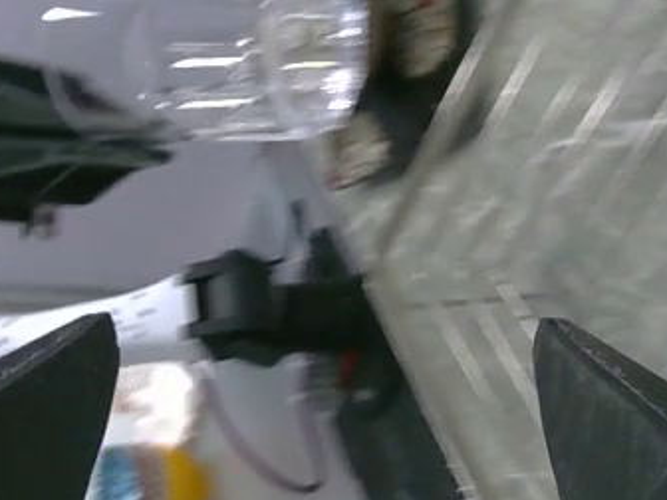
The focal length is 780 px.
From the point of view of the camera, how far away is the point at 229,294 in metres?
0.63

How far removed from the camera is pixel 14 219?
35.4cm

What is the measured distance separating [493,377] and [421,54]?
27.0 cm

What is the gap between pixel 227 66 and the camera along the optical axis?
278mm

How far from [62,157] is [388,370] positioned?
0.40 metres

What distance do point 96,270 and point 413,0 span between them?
0.54m

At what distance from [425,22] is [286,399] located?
0.41 metres

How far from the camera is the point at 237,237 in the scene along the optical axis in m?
0.99

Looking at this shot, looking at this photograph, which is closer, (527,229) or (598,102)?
(598,102)

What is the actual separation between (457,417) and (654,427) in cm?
49.7

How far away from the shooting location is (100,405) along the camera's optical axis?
14.1cm

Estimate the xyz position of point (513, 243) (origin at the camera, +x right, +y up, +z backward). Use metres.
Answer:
(0.124, 0.005, -0.535)

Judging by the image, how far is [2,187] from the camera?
33.2 centimetres

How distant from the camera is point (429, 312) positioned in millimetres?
615

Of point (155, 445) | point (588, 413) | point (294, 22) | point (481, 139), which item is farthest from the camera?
point (155, 445)

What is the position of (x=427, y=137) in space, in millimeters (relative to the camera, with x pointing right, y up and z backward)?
(76, 90, -626)

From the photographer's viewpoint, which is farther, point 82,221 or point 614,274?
point 82,221

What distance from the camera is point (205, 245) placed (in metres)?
1.01

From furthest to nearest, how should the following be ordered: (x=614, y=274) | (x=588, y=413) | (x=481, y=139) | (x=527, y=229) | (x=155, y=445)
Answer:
(x=155, y=445)
(x=481, y=139)
(x=527, y=229)
(x=614, y=274)
(x=588, y=413)

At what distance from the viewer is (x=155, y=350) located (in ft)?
2.09

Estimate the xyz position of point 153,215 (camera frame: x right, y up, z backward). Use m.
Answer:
(-0.218, 0.043, -0.955)

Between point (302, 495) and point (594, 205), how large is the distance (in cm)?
44.5
